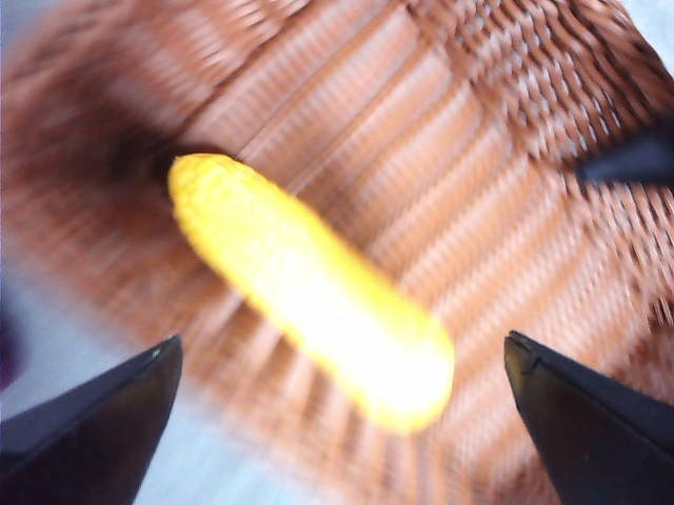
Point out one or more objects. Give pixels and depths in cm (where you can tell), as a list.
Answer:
- basket (442, 188)
- corn cob (312, 288): 22.0 cm

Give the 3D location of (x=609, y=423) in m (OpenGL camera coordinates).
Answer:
(0.048, -0.031, -0.088)

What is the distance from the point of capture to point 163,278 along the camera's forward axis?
0.224m

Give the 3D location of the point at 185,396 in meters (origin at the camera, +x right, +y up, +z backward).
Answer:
(-0.088, -0.079, -0.266)

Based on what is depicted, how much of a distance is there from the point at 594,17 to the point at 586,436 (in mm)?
172

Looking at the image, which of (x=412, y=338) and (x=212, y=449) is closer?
(x=412, y=338)

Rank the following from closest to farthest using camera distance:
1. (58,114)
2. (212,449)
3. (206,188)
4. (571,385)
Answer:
(571,385) < (58,114) < (206,188) < (212,449)

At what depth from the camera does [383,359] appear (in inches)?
8.90

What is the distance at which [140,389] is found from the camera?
0.342 feet

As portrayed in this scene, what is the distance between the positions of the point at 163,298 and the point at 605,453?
18.6cm

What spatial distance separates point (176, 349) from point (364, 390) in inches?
4.92

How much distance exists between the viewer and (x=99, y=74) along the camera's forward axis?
0.608 feet

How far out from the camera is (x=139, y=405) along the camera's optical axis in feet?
0.341

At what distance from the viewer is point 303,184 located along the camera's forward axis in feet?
0.771

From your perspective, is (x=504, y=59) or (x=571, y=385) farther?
(x=504, y=59)

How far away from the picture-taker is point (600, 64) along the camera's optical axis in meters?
0.206

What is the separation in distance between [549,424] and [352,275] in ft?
0.426

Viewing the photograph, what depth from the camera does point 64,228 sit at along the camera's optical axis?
19.2 cm
